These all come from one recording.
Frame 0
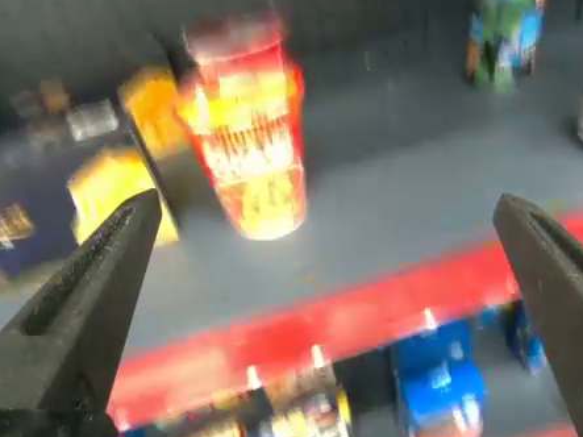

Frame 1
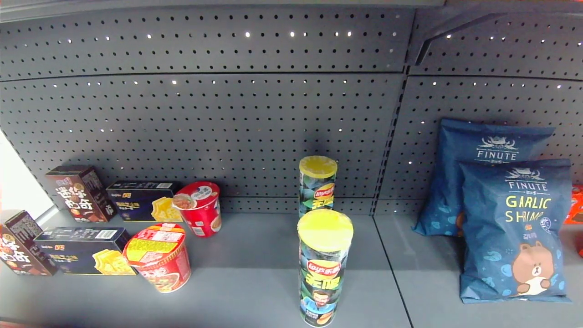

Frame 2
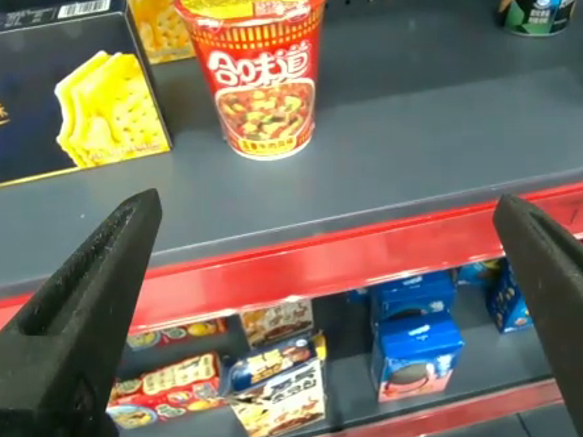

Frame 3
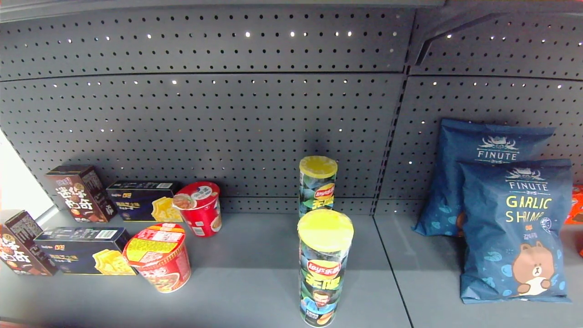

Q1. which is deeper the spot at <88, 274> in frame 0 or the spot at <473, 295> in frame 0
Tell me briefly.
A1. the spot at <473, 295> in frame 0

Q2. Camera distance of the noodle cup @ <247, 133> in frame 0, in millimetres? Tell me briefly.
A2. Approximately 268 millimetres.

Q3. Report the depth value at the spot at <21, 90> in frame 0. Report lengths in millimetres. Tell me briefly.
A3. Close to 433 millimetres.

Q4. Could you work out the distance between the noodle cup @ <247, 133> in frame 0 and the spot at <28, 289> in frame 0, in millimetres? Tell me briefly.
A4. The distance is about 223 millimetres.

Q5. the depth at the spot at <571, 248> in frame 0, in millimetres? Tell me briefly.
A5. It's about 100 millimetres away.

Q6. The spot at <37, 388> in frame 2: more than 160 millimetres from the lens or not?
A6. no

